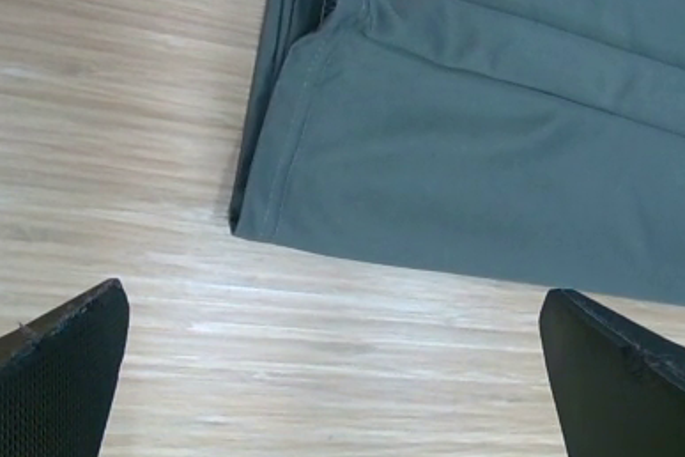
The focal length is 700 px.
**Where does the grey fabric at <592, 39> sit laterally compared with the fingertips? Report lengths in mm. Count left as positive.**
-119

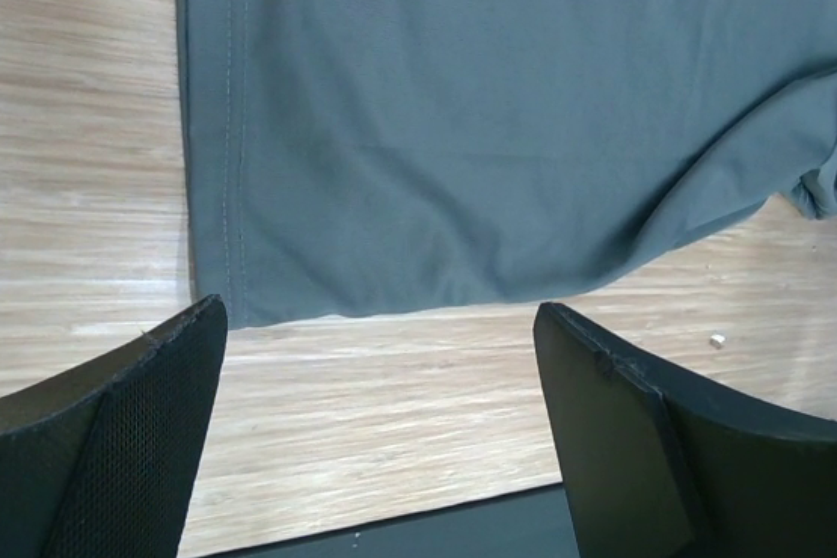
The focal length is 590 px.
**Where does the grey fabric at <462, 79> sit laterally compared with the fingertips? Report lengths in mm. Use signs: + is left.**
-33

